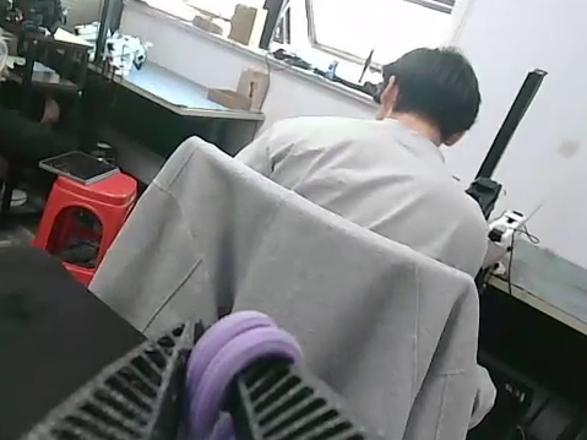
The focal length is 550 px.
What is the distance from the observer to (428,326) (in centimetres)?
75.3

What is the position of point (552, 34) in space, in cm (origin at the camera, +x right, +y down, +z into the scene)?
(89.1, -64.0, 203.2)

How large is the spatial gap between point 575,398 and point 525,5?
1.351m

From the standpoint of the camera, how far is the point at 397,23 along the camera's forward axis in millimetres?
2422

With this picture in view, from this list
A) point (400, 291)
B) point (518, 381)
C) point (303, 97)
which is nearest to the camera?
point (400, 291)

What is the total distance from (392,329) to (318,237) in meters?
0.163

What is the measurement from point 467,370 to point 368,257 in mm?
207

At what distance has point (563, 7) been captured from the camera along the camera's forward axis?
6.600 ft

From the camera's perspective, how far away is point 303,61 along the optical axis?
8.803 feet

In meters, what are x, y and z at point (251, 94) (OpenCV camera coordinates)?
(-0.207, -0.619, 2.763)

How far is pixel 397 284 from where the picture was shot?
2.486 ft

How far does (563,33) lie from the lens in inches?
79.27

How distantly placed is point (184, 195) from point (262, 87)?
200.3 centimetres

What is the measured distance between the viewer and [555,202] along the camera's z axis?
2.044 meters

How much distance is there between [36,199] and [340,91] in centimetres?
145.9

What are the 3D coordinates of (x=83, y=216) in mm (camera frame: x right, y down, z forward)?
(-825, -15, 2133)

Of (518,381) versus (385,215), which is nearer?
(385,215)

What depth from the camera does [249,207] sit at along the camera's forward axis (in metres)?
0.839

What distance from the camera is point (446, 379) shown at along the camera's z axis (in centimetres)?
77.3

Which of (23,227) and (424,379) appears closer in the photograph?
(424,379)

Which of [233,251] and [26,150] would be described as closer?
[233,251]

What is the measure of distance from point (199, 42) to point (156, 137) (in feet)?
1.909

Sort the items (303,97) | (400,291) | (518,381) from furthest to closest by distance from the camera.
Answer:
(303,97) > (518,381) > (400,291)
